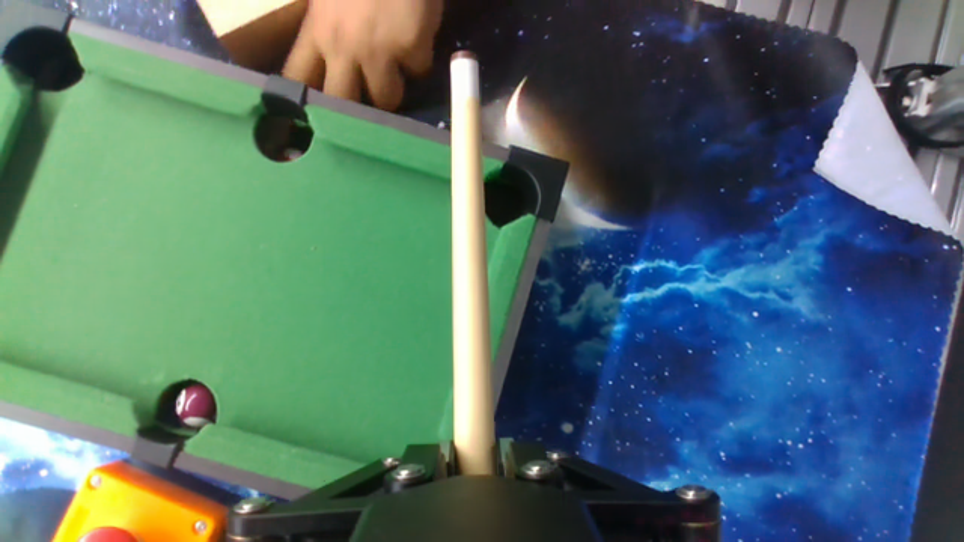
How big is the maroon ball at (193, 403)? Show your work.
True size ≈ 2.4 cm
Edge pixels: (187, 388), (204, 425)
Size in the image = √((204 − 187)² + (425 − 388)²) = 41 px
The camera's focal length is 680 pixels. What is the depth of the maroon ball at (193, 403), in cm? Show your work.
Distance = focal length × true size ÷ size in the image = 680 × 2.4 ÷ 41 = 39.8 cm
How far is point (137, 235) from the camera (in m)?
0.40
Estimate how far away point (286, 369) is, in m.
0.40
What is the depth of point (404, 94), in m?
0.47
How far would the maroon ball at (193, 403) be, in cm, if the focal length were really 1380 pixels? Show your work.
Distance = focal length × true size ÷ size in the image = 1380 × 2.4 ÷ 41 = 80.8 cm
